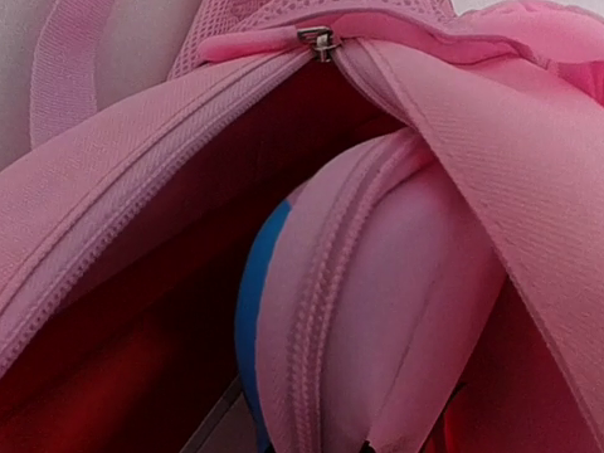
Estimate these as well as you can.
By my estimate, the spot at pixel 339,334 is 7.9 centimeters from the camera.
The actual distance between the spot at pixel 224,4 and the spot at pixel 432,191 is close to 15.8 centimeters.
The estimated depth of the spot at pixel 432,191 from the camera is 9.1 centimeters.
The 3D distance between the spot at pixel 269,313 and the spot at pixel 40,27 comes to 13.6 centimeters.
The spot at pixel 307,363 sits 7.6 centimeters from the camera.
The spot at pixel 307,363 lies at a distance from the spot at pixel 339,334 of about 0.8 centimeters.
From where the picture was taken, the spot at pixel 224,4 is about 19.0 centimeters away.
The spot at pixel 269,313 has a depth from the camera of 7.9 centimeters.
